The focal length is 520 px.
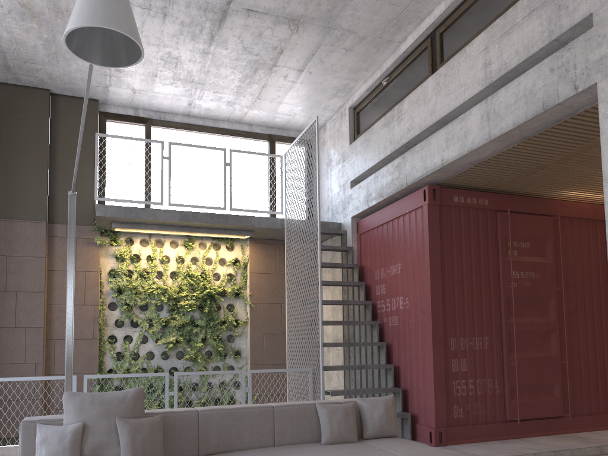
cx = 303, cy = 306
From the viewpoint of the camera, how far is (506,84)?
16.8ft

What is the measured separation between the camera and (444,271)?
630 centimetres

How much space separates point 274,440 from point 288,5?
4779 millimetres

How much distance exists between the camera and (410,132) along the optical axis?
21.1ft

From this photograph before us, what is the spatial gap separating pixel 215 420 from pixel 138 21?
16.0 feet

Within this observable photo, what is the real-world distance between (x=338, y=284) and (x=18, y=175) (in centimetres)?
482

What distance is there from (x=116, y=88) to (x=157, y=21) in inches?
73.1

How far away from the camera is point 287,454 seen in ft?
12.9

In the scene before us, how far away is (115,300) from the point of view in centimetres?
798

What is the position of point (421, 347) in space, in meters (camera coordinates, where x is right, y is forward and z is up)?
(1.44, 6.38, -0.50)

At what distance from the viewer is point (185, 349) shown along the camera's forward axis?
27.2 ft

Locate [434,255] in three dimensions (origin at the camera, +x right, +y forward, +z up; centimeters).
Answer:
(157, 623, 61)

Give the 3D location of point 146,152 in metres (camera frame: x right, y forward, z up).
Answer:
(-2.52, 8.32, 2.46)

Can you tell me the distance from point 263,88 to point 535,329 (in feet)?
16.9

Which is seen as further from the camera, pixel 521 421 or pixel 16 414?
pixel 16 414

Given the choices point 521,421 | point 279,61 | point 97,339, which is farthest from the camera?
point 97,339

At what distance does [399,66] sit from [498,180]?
205 cm

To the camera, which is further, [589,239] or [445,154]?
[589,239]

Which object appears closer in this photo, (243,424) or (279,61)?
(243,424)

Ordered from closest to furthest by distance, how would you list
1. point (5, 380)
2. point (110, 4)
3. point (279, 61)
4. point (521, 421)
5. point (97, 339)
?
point (110, 4), point (5, 380), point (521, 421), point (279, 61), point (97, 339)

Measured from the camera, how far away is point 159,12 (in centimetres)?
596

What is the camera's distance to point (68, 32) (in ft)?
9.48

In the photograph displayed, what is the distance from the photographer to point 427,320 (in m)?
6.27
